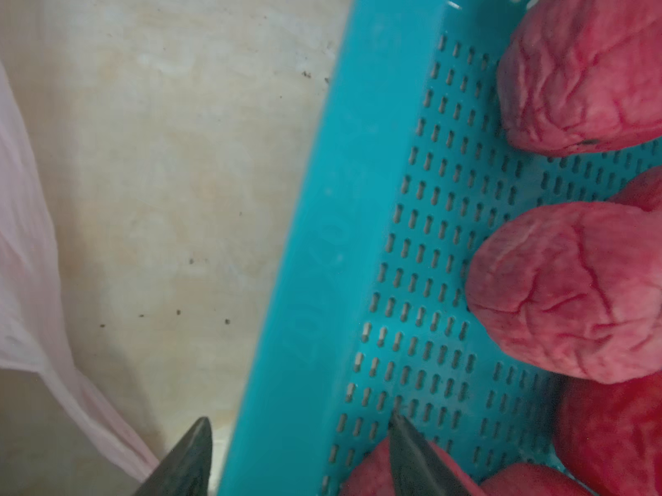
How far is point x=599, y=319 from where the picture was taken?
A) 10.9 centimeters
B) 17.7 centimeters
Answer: A
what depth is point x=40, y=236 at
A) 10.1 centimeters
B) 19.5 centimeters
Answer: A
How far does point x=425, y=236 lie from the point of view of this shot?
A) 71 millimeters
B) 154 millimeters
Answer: B
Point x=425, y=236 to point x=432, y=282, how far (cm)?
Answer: 2.3 centimeters
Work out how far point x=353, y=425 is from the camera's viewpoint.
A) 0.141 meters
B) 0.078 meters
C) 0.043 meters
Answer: A
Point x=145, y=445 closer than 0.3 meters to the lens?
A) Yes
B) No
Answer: A
